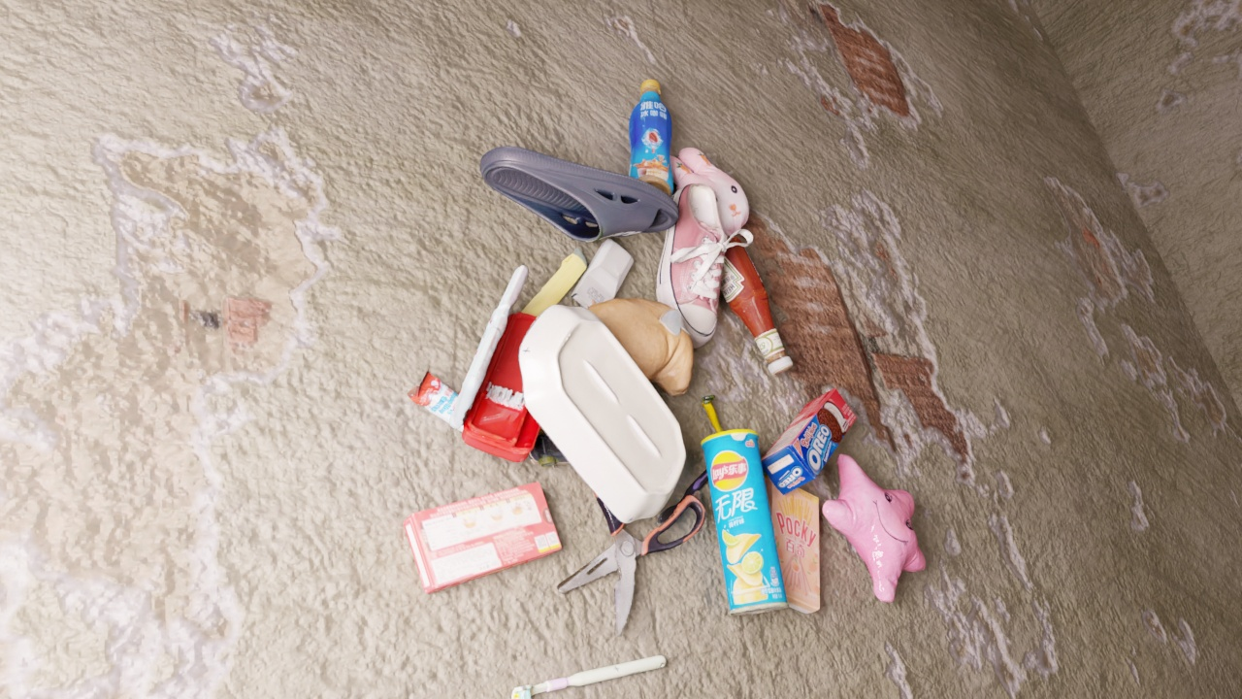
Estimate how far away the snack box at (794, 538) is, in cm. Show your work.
Edge pixels: (792, 490), (808, 613)
Real size across the line of sight ≈ 15.7 cm
Size in pixels = sqrt((808 - 792)^2 + (613 - 490)^2) = 124 px
Focal length ≈ 890 px
Depth = focal length * real size / size in pixels = 890 * 15.7 / 124 = 112.7 cm
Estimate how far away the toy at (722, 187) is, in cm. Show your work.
Edge pixels: (671, 157), (743, 227)
Real size across the line of sight ≈ 15.0 cm
Size in pixels = sqrt((743 - 671)^2 + (227 - 157)^2) = 100 px
Depth = focal length * real size / size in pixels = 890 * 15.0 / 100 = 133.5 cm
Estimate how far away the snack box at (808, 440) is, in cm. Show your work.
Edge pixels: (845, 400), (774, 485)
Real size across the line of sight ≈ 14.9 cm
Size in pixels = sqrt((845 - 774)^2 + (485 - 400)^2) = 111 px
Depth = focal length * real size / size in pixels = 890 * 14.9 / 111 = 119.5 cm
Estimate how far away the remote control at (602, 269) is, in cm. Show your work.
Edge pixels: (619, 244), (582, 306)
Real size across the line of sight ≈ 9.4 cm
Size in pixels = sqrt((619 - 582)^2 + (306 - 244)^2) = 72 px
Depth = focal length * real size / size in pixels = 890 * 9.4 / 72 = 116.2 cm
